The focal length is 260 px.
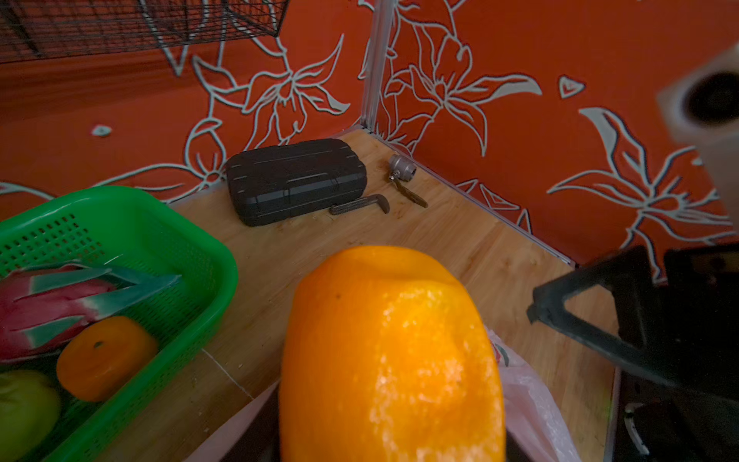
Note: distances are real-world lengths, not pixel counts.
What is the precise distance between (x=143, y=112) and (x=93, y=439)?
38.8 centimetres

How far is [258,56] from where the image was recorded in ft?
1.558

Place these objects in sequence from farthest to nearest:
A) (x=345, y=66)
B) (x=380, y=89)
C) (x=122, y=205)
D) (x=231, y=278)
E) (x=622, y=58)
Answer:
(x=380, y=89), (x=345, y=66), (x=622, y=58), (x=122, y=205), (x=231, y=278)

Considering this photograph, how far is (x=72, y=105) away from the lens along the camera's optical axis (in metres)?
0.333

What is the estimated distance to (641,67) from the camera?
41.0 centimetres

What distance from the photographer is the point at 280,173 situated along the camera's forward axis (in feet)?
1.527

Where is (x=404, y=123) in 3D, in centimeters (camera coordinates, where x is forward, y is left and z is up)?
(74.4, -8.3, 26.6)

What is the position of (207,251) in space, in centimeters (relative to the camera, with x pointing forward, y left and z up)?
(32.1, 20.9, -3.5)

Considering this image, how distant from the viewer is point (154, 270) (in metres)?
0.380

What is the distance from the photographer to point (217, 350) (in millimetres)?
333

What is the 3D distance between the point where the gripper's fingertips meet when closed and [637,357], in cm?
14.0

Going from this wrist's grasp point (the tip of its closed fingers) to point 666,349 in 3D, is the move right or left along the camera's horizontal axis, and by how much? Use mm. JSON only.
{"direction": "right", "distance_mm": 153}

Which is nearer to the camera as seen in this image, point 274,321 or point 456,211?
point 274,321

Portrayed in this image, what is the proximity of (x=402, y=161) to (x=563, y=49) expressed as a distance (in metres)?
0.342

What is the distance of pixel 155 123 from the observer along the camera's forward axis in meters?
0.410

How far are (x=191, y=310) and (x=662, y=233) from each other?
2.663 feet

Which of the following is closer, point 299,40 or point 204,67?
point 204,67

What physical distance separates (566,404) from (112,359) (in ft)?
1.820

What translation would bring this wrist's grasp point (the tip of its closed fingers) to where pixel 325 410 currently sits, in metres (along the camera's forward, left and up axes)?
(-0.044, 0.009, 0.017)

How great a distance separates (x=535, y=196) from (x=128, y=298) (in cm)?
74.3

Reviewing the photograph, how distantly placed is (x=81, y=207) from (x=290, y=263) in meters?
0.270

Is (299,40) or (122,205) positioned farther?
(299,40)

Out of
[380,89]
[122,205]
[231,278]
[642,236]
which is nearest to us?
[231,278]

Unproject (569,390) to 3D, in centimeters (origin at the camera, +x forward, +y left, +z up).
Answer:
(37.3, -28.0, -22.8)

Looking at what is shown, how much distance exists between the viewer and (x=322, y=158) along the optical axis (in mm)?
514

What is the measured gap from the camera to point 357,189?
0.525 m

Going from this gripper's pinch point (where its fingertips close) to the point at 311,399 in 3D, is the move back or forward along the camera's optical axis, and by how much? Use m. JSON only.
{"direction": "back", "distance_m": 0.042}
